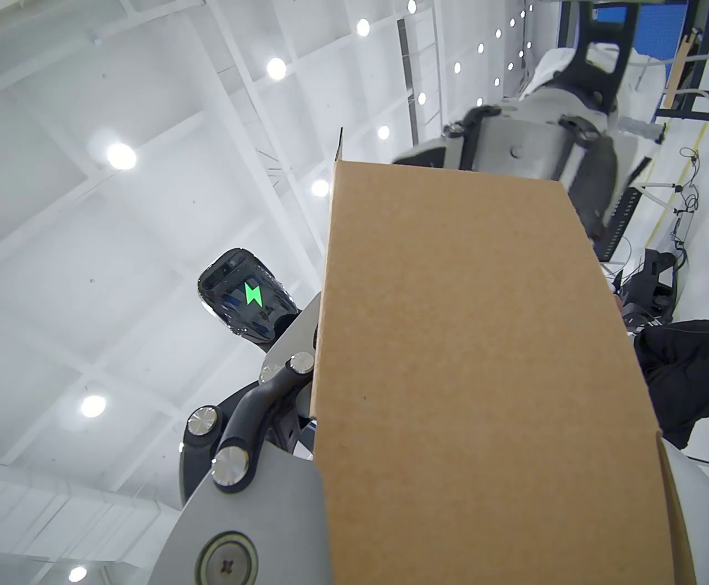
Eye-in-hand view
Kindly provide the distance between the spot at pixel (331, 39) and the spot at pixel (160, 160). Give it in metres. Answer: 2.99 m
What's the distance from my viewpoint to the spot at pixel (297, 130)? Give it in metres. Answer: 3.89 m
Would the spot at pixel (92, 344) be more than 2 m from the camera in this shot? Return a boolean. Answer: true
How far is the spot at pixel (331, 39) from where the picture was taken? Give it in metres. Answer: 3.74 m
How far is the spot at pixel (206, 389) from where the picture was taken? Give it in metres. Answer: 4.32 m
